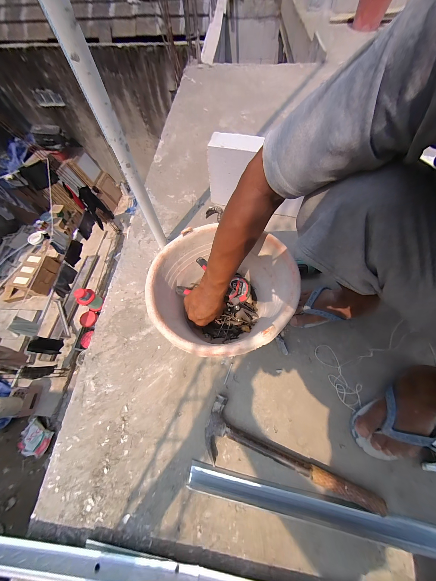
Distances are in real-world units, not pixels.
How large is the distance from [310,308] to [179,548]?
533 mm

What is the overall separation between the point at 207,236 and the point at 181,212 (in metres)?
0.36

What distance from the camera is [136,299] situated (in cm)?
55.9

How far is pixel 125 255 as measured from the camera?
631mm

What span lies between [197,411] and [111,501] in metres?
0.22

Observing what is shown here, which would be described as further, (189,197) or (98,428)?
(189,197)

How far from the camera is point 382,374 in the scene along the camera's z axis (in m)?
0.45

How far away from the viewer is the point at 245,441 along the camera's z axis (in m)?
0.38

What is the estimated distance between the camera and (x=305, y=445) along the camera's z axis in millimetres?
394

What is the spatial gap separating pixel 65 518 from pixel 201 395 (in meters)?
0.32

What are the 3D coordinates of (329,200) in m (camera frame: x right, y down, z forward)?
(0.123, -0.100, 0.208)

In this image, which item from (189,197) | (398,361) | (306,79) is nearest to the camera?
(398,361)

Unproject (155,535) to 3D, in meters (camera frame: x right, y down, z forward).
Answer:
(-0.114, 0.450, 0.348)

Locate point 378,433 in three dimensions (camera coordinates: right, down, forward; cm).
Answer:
(32.3, 28.8, 38.1)

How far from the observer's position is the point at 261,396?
17.17 inches

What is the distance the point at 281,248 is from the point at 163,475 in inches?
20.29

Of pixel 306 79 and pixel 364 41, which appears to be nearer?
pixel 306 79

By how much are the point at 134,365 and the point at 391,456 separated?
0.57 metres

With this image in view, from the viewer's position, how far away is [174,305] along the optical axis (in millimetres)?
423

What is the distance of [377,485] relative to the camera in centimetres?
36.9

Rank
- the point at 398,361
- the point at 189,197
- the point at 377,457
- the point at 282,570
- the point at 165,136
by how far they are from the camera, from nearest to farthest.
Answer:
1. the point at 282,570
2. the point at 377,457
3. the point at 398,361
4. the point at 189,197
5. the point at 165,136

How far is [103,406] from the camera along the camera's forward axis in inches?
17.19

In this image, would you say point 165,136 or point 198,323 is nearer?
point 198,323
